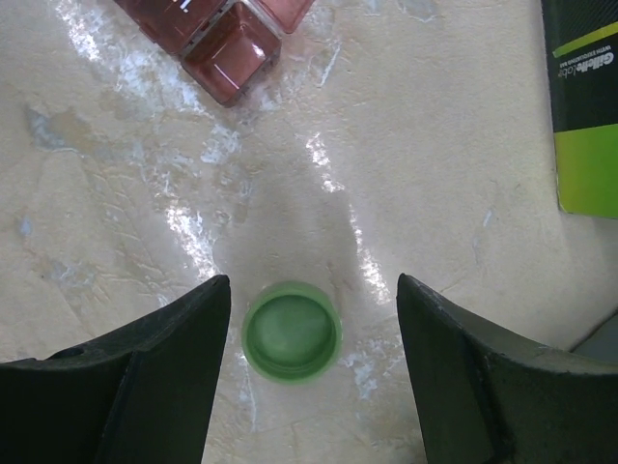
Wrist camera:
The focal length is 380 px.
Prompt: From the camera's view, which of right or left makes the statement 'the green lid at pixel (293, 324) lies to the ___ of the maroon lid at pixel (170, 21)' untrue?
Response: Left.

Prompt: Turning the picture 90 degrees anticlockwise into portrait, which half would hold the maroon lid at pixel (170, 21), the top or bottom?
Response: Bottom.

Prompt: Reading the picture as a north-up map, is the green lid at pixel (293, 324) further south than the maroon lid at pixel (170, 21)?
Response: Yes.

